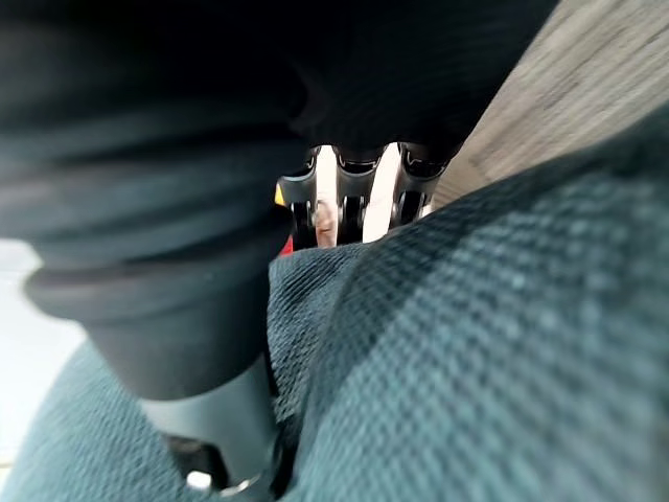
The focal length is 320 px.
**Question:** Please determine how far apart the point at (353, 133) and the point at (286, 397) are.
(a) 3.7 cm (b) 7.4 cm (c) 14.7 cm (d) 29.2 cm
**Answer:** b

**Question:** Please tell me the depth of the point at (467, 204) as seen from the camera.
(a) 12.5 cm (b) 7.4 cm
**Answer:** b

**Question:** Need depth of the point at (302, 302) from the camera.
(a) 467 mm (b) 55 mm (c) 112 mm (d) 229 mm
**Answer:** c

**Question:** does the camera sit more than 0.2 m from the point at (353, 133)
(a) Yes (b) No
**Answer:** b

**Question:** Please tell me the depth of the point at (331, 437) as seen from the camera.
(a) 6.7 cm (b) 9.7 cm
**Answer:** a

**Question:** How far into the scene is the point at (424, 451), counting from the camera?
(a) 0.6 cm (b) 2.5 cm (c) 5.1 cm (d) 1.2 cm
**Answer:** c

